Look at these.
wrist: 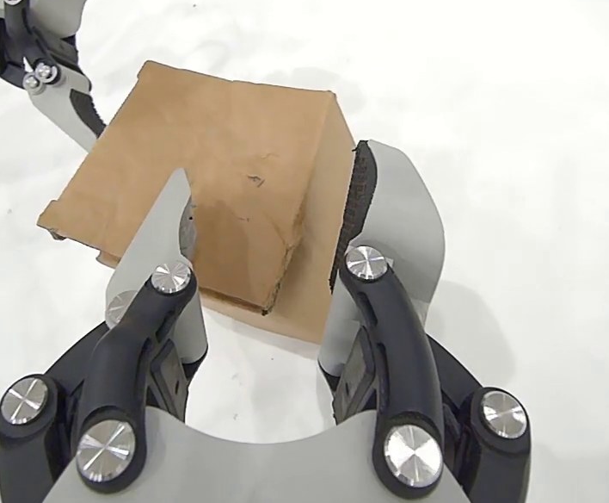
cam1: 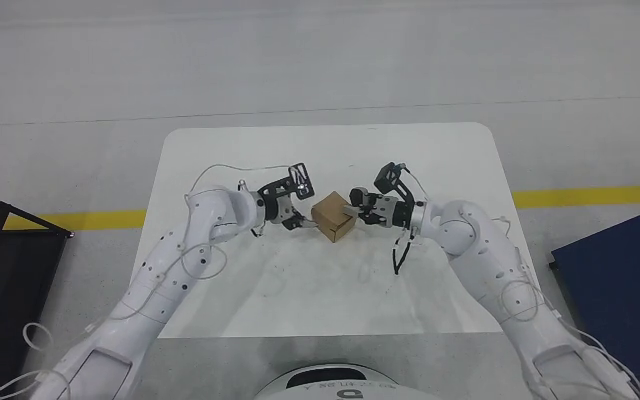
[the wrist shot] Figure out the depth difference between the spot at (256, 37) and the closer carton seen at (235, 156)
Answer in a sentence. Compared with the carton seen at (235, 156), the spot at (256, 37) is farther from the lens by 6.1 in.
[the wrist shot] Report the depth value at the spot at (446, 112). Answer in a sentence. Measured from the camera, the spot at (446, 112) is 8.5 in away.
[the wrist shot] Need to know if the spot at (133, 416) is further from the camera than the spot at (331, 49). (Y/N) N
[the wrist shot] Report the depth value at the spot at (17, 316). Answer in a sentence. The z-distance from the camera to the spot at (17, 316) is 10.8 in.
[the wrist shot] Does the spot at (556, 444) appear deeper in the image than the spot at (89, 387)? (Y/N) Y
